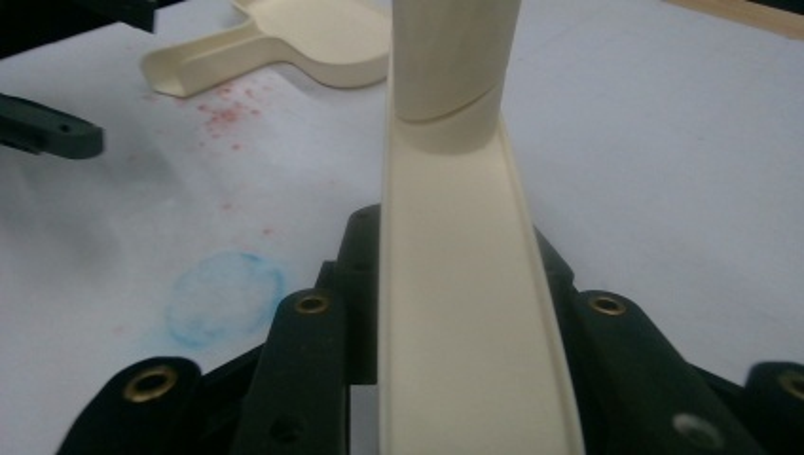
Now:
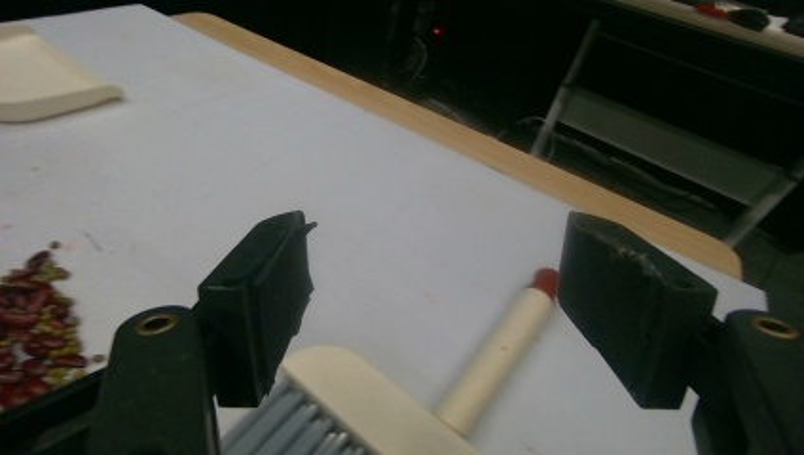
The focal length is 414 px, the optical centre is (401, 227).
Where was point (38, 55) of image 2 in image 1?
[336, 0]
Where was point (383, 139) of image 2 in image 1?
out of view
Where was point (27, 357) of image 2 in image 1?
out of view
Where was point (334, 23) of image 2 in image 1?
out of view
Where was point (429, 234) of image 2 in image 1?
out of view
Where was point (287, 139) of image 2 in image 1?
[703, 93]
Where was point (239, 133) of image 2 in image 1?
[627, 87]
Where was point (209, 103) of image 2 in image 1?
[557, 44]
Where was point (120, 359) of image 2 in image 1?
on the gripper
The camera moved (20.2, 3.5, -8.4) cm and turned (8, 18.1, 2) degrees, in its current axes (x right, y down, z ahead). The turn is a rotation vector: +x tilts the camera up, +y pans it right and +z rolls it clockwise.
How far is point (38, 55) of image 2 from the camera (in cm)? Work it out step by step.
In image 1: (336, 0)
Lens distortion: small
With the camera's turn undone = (336, 0) rotated by (-8, -18.1, -2) degrees = (192, 56)
Parallax in x = 192 - 38 = 154 px
Pixels from centre = 192 - 401 = -209 px
Depth = (focal length × move right - pixels from centre × move ahead) / parallax = (414 × 20.2 - (-209) × (-8.4)) / 154 = (8362.8 - 1755.6) / 154 = 6607.2 / 154 = 42.9 cm
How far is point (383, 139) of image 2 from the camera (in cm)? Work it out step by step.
In image 1: out of view, so can't triangulate
Estimated depth ≈ 41.7 cm
